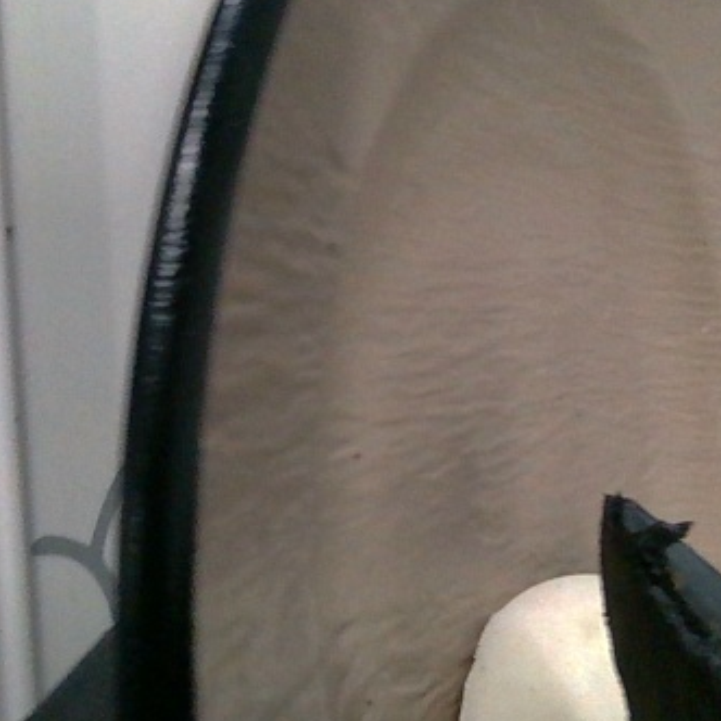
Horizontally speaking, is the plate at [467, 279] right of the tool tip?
yes
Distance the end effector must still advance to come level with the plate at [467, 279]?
Projected onto the approach axis, the distance from the fingertips to the plate at [467, 279] comes to 4.5 centimetres.
